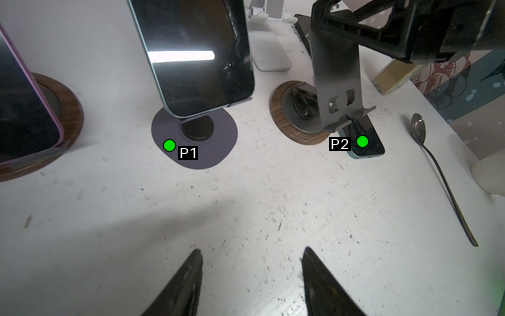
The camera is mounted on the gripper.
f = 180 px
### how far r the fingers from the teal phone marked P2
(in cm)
around 25 cm

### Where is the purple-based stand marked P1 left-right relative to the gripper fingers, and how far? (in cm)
left: 8 cm

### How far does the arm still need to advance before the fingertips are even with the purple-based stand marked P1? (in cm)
around 10 cm

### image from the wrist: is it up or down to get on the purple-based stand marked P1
up

